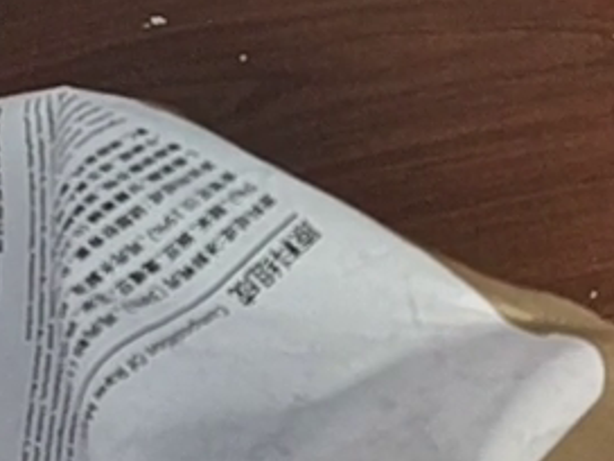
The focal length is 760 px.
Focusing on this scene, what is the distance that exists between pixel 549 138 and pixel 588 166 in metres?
0.024

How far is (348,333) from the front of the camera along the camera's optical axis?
11.7cm

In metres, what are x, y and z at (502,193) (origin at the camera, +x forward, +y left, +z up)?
(0.357, -0.093, 0.019)

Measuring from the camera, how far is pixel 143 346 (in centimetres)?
12.0

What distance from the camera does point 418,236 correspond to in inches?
13.62

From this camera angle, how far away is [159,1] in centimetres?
40.8

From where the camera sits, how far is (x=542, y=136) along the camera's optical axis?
1.222ft

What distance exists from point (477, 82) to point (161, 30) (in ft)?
0.553

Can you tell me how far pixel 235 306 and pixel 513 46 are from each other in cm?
32.3

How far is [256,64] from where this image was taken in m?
0.388

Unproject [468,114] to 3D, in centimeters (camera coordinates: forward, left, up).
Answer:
(37.7, -8.0, 6.0)

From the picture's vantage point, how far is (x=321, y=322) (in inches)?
4.67

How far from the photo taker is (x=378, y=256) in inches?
4.92

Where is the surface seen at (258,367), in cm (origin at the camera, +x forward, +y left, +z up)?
(11.6, 0.8, -2.1)

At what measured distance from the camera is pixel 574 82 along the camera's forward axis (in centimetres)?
39.0
